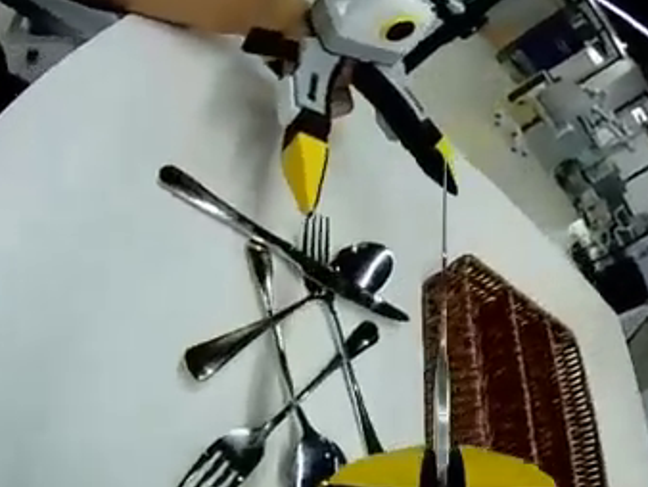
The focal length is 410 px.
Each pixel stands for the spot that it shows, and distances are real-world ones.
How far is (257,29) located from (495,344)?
0.361m

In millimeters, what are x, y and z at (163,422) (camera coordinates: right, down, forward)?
(-95, 94, 196)

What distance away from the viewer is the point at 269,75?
40.0 centimetres

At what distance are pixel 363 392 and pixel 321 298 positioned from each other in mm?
77

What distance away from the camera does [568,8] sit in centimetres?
422.7

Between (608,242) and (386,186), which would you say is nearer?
(386,186)

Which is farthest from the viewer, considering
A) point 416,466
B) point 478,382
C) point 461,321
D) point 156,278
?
point 461,321

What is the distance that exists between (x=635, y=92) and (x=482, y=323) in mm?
6050

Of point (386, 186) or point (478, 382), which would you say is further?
point (386, 186)

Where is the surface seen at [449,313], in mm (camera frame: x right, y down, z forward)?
(106, 60, 329)

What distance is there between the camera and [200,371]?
0.703 feet

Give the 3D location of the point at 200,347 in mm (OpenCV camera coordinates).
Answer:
(-74, 57, 220)

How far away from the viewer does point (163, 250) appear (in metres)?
0.245

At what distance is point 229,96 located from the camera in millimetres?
346

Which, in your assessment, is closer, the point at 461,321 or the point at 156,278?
the point at 156,278

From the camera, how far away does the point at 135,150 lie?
262 mm

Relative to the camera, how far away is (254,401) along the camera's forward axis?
0.771 ft

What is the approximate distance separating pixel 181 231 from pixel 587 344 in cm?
70.4

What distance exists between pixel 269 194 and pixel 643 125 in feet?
19.478

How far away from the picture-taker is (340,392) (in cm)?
27.6

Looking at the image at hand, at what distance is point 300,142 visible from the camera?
0.244m

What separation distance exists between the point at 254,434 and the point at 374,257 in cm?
17.3

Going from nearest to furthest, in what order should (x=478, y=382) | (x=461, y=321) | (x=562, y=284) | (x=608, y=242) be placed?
1. (x=478, y=382)
2. (x=461, y=321)
3. (x=562, y=284)
4. (x=608, y=242)
